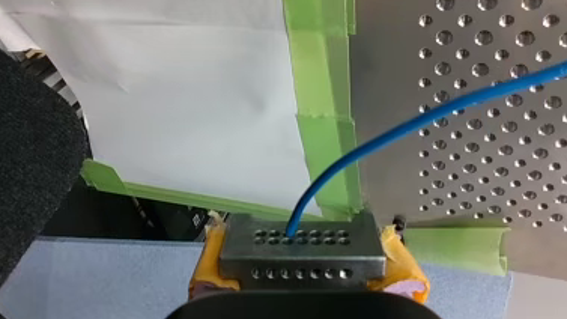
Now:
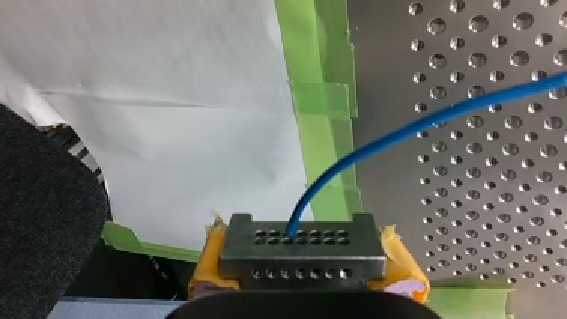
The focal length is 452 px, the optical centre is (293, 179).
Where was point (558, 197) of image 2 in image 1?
[566, 126]
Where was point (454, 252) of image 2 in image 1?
[450, 189]
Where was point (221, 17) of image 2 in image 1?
out of view
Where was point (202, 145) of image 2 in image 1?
[186, 71]
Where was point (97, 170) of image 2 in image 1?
[75, 104]
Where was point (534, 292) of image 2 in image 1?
[530, 232]
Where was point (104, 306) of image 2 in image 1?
[85, 246]
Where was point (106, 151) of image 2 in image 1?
[85, 83]
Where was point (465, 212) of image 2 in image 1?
[465, 145]
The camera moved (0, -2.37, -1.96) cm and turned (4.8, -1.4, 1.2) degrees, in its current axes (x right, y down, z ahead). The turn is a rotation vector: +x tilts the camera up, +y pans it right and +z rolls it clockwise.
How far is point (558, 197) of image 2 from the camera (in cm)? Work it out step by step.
Match in image 1: (566, 126)
Lens distortion: small
Corrected for the turn = (566, 126) rotated by (-4.8, 1.4, -1.2) degrees = (579, 158)
Shift in y = 158 - 197 = -39 px
Pixels from centre = 158 - 179 = -21 px
Depth = (focal length · move down - pixels from centre · move ahead) / shift = (452 · (-2.37) - (-21) · (-1.96)) / (-39) = (-1071.24 - 41.16) / (-39) = -1112.4 / (-39) = 28.5 cm
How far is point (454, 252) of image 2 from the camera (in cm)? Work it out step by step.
Match in image 1: (450, 189)
Lens distortion: small
Corrected for the turn = (450, 189) rotated by (-4.8, 1.4, -1.2) degrees = (464, 224)
Shift in y = 224 - 252 = -28 px
Pixels from centre = 224 - 179 = 45 px
Depth = (focal length · move down - pixels from centre · move ahead) / shift = (452 · (-2.37) - 45 · (-1.96)) / (-28) = (-1071.24 - (-88.2)) / (-28) = -983.04 / (-28) = 35.1 cm
